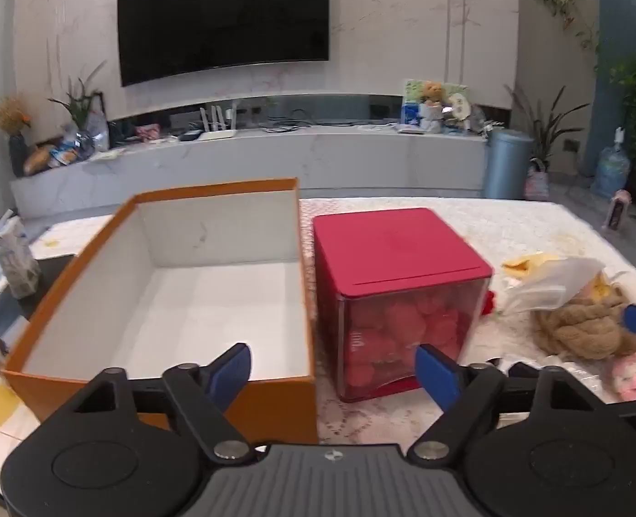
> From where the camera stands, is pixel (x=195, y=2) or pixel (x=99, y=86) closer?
pixel (x=195, y=2)
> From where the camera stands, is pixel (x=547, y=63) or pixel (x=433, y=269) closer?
pixel (x=433, y=269)
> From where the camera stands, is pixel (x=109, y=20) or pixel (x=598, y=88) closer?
pixel (x=109, y=20)
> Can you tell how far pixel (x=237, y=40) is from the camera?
~1.47 meters
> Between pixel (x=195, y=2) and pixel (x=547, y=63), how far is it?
~2.15 meters
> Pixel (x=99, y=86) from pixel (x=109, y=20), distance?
~0.43 meters
